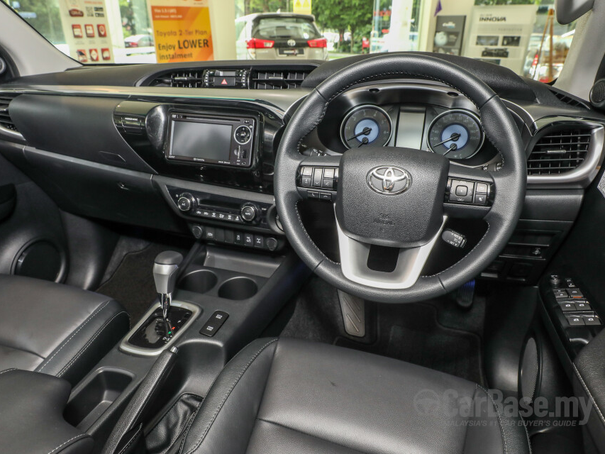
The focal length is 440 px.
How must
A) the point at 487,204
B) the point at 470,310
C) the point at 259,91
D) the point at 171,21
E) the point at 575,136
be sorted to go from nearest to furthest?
the point at 487,204
the point at 575,136
the point at 259,91
the point at 470,310
the point at 171,21

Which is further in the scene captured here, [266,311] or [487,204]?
[266,311]

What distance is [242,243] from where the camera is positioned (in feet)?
5.23

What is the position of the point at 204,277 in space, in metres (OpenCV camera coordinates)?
(-0.38, 0.19, 1.68)

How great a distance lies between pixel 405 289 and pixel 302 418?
0.34 metres

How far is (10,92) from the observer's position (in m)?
1.75

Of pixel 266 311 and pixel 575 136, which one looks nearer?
pixel 575 136

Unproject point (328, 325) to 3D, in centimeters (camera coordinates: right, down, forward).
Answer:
(11, 42, 188)

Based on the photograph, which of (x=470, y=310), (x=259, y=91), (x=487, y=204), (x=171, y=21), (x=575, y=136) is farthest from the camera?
(x=171, y=21)

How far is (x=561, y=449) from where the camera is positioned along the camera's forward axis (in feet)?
3.66

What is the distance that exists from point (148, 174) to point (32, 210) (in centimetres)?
84

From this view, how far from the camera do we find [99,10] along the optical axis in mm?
3588

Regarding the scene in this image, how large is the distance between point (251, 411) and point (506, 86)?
1.02 meters

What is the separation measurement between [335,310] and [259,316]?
0.50 meters

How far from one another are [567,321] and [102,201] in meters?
1.71

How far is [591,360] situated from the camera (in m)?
0.95

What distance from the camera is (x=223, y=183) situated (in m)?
1.41

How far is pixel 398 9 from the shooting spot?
6229 mm

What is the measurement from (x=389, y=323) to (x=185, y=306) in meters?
0.86

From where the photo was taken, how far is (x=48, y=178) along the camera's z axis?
1.88 metres

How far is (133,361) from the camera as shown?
1253 mm

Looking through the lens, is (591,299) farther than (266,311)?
No

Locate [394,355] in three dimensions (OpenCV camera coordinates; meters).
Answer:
(0.38, 0.53, 1.81)
